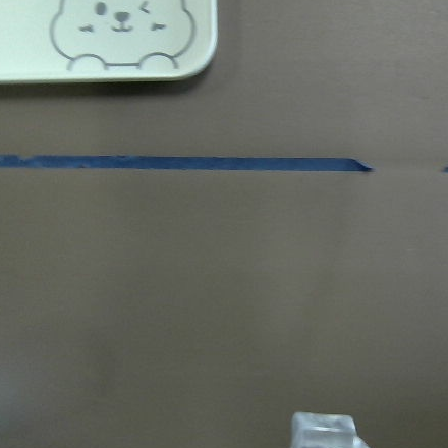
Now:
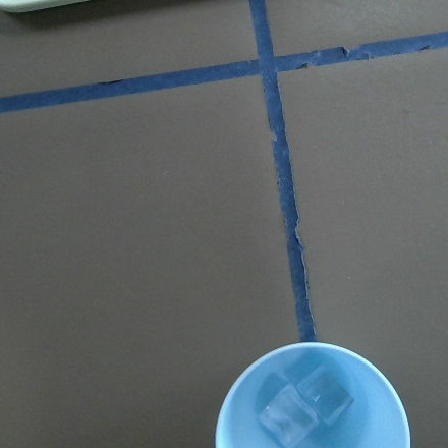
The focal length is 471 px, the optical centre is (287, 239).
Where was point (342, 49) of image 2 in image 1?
[66, 156]
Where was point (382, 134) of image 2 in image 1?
[85, 230]
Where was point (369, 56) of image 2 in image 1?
[86, 165]
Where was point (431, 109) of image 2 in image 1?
[126, 215]
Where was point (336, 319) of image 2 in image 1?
[27, 368]
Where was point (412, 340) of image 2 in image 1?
[80, 393]
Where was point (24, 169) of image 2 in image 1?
out of view
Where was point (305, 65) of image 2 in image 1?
[36, 166]
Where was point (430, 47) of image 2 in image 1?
[135, 164]
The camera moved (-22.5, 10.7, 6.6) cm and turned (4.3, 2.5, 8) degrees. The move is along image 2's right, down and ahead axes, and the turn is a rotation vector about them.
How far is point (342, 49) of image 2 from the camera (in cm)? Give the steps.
Same point in image 1: (66, 156)
Lens distortion: small
Without the rotation = (66, 156) rotated by (-4.3, -2.5, -8) degrees = (35, 224)
Shift in x = 35 - 342 = -307 px
Pixels from centre = 35 - 287 = -252 px
Depth = (focal length × move right - pixels from centre × move ahead) / shift = (471 × (-22.5) - (-252) × 6.6) / (-307) = (-10597.5 - (-1663.2)) / (-307) = -8934.3 / (-307) = 29.1 cm
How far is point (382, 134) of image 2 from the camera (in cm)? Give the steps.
Same point in image 1: (85, 230)
Lens distortion: small
Without the rotation = (85, 230) rotated by (-4.3, -2.5, -8) degrees = (63, 296)
Shift in x = 63 - 382 = -319 px
Pixels from centre = 63 - 287 = -224 px
Depth = (focal length × move right - pixels from centre × move ahead) / shift = (471 × (-22.5) - (-224) × 6.6) / (-319) = (-10597.5 - (-1478.4)) / (-319) = -9119.1 / (-319) = 28.6 cm
